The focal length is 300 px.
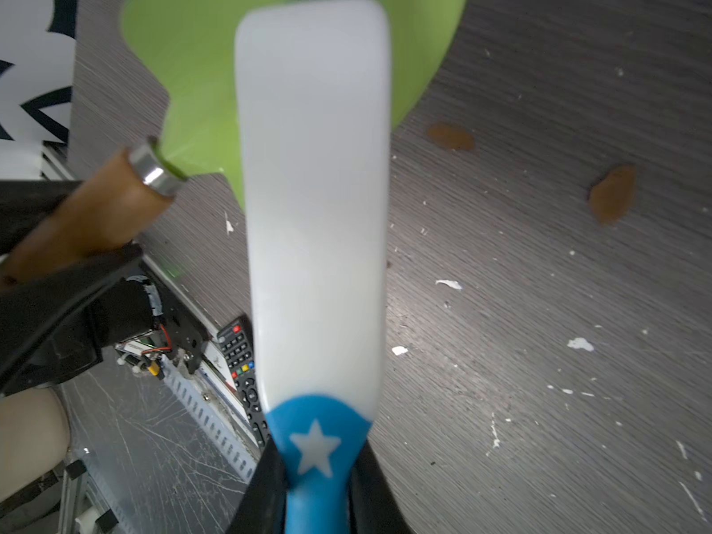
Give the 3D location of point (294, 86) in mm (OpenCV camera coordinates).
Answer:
(-13, -34, 59)

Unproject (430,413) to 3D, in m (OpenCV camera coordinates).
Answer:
(0.053, 0.101, 0.228)

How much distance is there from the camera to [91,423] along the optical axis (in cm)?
48.4

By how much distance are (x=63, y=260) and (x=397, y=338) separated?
0.196 metres

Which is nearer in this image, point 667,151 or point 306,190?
point 306,190

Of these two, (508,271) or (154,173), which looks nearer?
(154,173)

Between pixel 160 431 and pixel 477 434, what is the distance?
0.407 m

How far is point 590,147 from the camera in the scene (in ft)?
0.553

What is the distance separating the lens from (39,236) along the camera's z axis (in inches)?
3.33

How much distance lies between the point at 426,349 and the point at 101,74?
1.525ft

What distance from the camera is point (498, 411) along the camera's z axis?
0.684 ft

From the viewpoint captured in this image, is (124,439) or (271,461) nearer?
(271,461)

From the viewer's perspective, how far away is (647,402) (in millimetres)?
177

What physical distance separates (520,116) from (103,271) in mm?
211

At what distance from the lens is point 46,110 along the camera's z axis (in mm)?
374

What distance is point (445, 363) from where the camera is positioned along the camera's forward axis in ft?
0.715

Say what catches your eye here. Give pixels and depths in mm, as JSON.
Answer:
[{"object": "white brush", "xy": [317, 208], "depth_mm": 63}]

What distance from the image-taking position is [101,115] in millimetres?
344
